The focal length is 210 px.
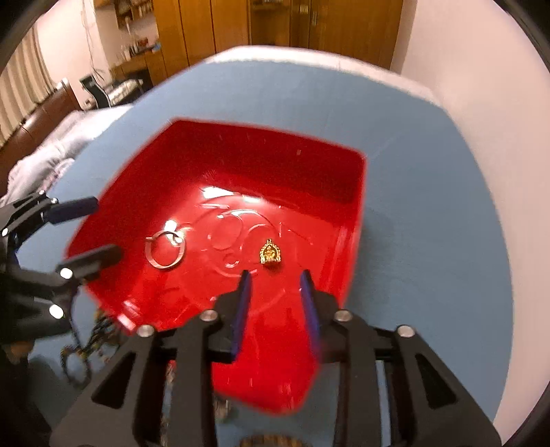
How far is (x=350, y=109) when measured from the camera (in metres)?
0.374

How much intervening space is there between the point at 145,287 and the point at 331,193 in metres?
0.227

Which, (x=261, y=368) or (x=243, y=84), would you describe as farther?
(x=243, y=84)

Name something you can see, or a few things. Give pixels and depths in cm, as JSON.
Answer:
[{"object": "gold pendant", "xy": [271, 252], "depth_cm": 19.9}]

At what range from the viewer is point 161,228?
0.721ft

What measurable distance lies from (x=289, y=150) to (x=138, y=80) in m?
2.415

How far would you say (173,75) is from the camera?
1.722 metres

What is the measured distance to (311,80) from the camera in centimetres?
46.0

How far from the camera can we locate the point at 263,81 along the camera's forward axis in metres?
0.446

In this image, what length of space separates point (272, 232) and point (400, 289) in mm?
149

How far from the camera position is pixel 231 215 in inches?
9.04

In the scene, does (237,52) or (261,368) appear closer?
(261,368)

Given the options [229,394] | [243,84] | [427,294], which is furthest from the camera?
[243,84]

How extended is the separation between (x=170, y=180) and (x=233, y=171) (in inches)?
3.47

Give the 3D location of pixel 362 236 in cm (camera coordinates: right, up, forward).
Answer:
(9.5, -1.2, 21.7)

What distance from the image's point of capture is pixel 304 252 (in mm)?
207

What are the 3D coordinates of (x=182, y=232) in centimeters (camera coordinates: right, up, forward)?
(-10.4, -0.9, 21.7)

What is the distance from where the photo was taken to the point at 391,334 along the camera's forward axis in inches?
2.71
